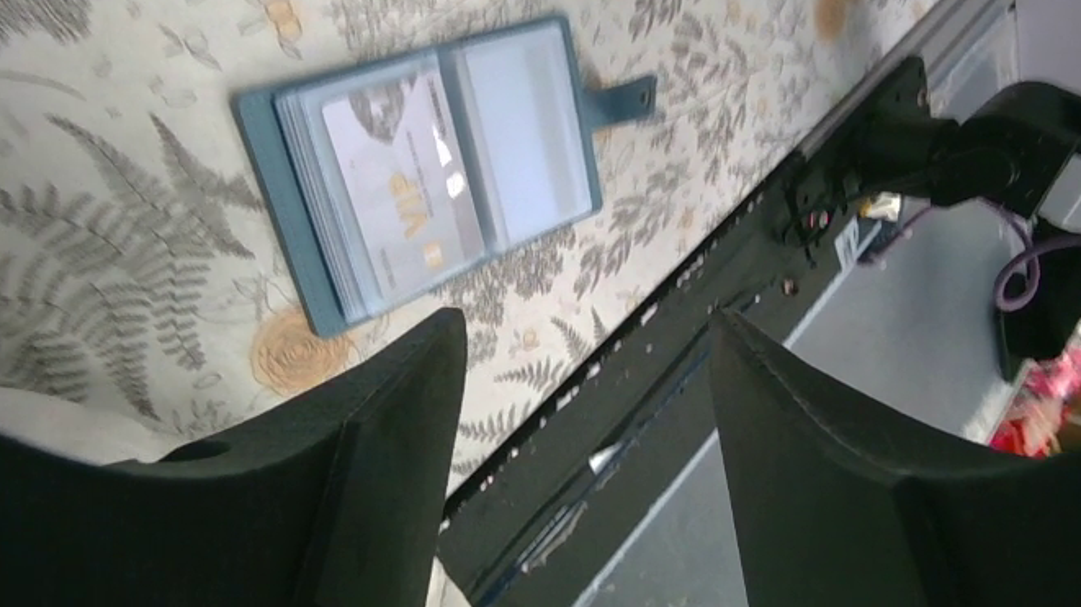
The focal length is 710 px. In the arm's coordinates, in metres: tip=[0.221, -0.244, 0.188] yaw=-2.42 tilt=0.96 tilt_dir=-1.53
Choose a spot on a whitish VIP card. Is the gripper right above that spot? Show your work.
Whitish VIP card: pixel (386, 120)
Going straight down, the gripper lands at: (308, 214)
Error right in the picture ≈ 0.031 m
Error up in the picture ≈ 0.035 m
Picture right, in the arm's axes = (cos(yaw), sin(yaw)) = (cos(-2.42), sin(-2.42)) = (-0.751, -0.661)
Picture up, in the arm's axes = (-sin(yaw), cos(yaw)) = (0.661, -0.751)
Move = error right · picture right + error up · picture up = 0.031 · (-0.751, -0.661) + 0.035 · (0.661, -0.751) = (0.000, -0.047) m
Target = tip + move = (0.221, -0.244) + (0.000, -0.047) = (0.221, -0.291) m
Distance to move = √(0.000² + (-0.047)²) = 0.047 m
Lined up (within 0.02 m)? 0.047 ≥ 0.02, so no
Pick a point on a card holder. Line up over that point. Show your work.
Card holder: pixel (421, 151)
Going straight down, the gripper lands at: (308, 214)
Error right in the picture ≈ 0.046 m
Error up in the picture ≈ 0.022 m
Picture right, in the arm's axes = (cos(yaw), sin(yaw)) = (cos(-2.42), sin(-2.42)) = (-0.751, -0.661)
Picture up, in the arm's axes = (-sin(yaw), cos(yaw)) = (0.661, -0.751)
Move = error right · picture right + error up · picture up = 0.046 · (-0.751, -0.661) + 0.022 · (0.661, -0.751) = (-0.020, -0.047) m
Target = tip + move = (0.221, -0.244) + (-0.020, -0.047) = (0.201, -0.291) m
Distance to move = √((-0.020)² + (-0.047)²) = 0.051 m
Lined up before moving (within 0.02 m)? 0.051 ≥ 0.02, so no
